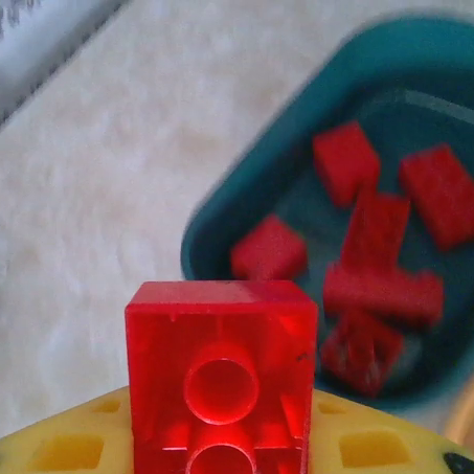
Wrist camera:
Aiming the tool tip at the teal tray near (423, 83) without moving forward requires 15.8 cm to the right and 5.6 cm up.
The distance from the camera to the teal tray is 29.5 cm.
